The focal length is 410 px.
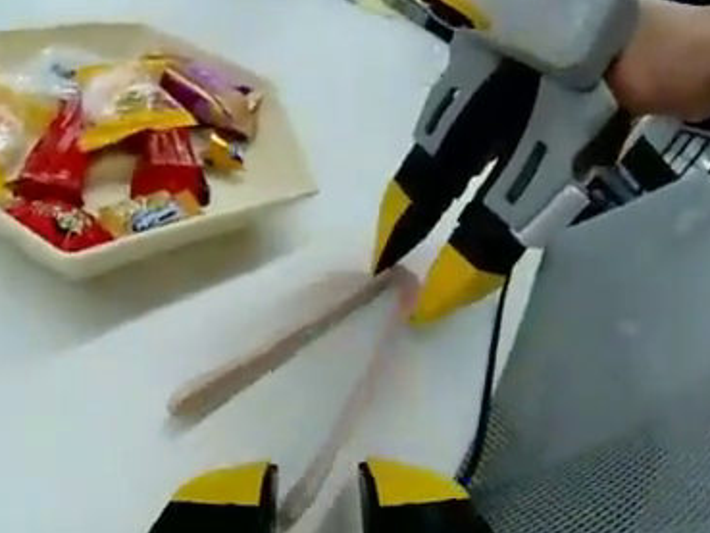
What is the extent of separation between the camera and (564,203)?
132 millimetres

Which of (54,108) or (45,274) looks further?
(54,108)

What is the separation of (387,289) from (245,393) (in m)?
0.102

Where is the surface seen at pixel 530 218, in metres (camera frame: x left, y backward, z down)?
(-0.064, -0.139, -0.017)

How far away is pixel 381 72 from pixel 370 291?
0.455 meters

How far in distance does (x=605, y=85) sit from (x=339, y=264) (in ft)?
0.484

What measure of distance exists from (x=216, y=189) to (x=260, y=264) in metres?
0.046

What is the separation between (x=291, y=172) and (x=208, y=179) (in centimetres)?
4.2

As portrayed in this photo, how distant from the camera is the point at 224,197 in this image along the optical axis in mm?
187

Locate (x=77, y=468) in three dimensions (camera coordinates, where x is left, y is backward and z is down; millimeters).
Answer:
(77, -86, 58)

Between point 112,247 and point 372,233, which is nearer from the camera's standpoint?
point 112,247

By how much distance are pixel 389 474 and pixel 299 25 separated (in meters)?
0.605

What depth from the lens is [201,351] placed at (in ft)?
0.443

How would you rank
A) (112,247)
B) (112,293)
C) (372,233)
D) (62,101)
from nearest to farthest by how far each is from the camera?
(112,247) < (112,293) < (62,101) < (372,233)

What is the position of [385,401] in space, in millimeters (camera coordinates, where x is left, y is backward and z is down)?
(-14, -164, 56)

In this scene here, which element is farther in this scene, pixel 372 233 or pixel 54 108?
pixel 372 233

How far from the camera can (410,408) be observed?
0.552 ft

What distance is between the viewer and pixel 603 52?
0.101m

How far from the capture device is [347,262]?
0.691ft

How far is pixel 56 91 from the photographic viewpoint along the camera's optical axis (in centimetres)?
15.8

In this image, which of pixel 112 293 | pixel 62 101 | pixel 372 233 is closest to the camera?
pixel 112 293

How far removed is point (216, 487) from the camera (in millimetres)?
85

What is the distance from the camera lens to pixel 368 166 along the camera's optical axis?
301mm
